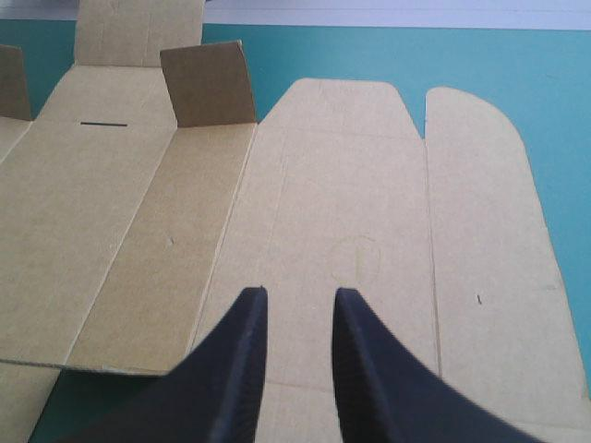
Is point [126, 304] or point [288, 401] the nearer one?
point [288, 401]
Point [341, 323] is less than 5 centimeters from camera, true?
no
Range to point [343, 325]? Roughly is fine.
10 centimeters
